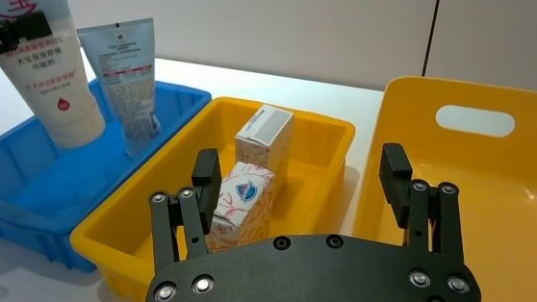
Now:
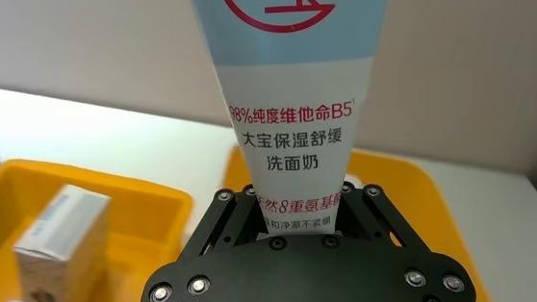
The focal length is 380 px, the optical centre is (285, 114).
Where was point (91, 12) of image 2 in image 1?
out of view
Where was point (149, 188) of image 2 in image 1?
[317, 120]
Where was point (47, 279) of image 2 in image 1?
[256, 160]
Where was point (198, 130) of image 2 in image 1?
[351, 90]
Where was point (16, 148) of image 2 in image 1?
hidden
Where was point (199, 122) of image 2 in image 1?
[352, 85]
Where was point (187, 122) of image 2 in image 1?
[341, 84]
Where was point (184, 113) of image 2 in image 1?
[338, 78]
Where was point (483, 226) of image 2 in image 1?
out of view
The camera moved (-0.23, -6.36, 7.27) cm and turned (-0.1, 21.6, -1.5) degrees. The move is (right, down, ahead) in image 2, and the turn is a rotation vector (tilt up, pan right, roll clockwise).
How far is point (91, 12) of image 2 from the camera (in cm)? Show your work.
In image 1: out of view, so can't triangulate
Depth: about 48.0 cm
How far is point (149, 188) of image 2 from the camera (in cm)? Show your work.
In image 1: (317, 120)
Lens distortion: small
Corrected for the turn = (317, 120) rotated by (0.1, -21.6, 1.5) degrees = (170, 118)
Shift in y = 118 - 188 = -70 px
Pixels from centre = 118 - 114 = 4 px
Depth = (focal length * move down - pixels from centre * move ahead) / shift = (380 * (-6.36) - 4 * 7.27) / (-70) = (-2416.8 - 29.08) / (-70) = -2445.88 / (-70) = 34.9 cm
